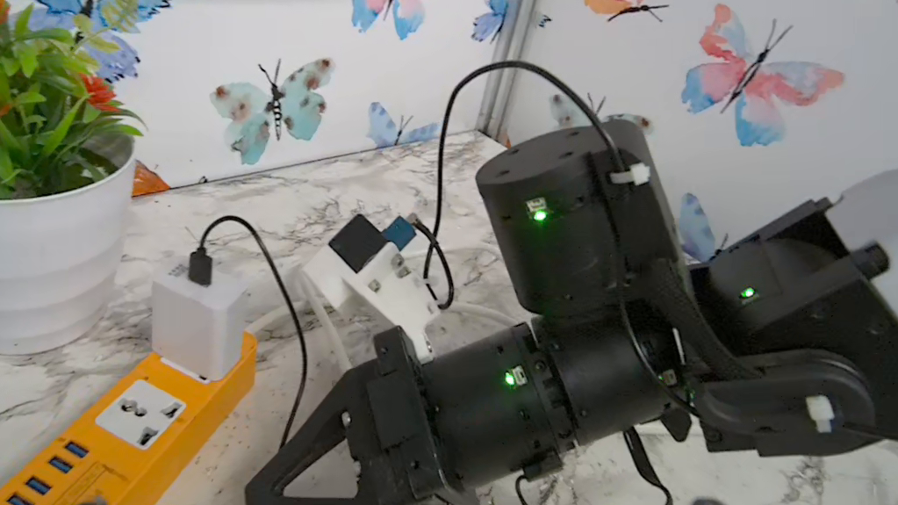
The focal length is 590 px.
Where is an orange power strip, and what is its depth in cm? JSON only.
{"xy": [123, 451], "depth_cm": 29.2}
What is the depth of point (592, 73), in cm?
76.9
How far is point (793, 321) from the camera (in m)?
0.196
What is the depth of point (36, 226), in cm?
31.3
